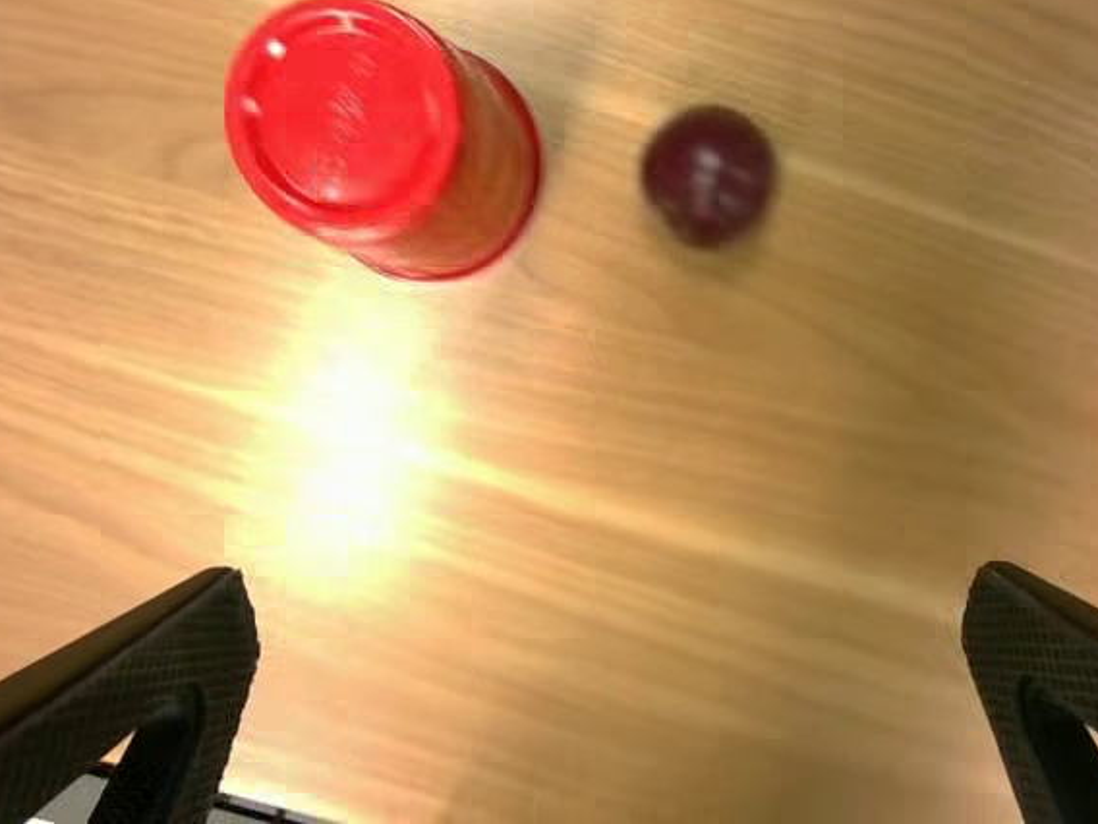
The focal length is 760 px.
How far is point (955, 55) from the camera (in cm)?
31.0
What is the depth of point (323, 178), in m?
0.199
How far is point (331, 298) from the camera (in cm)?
31.4
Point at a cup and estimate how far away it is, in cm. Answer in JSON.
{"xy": [374, 132], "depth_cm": 19.6}
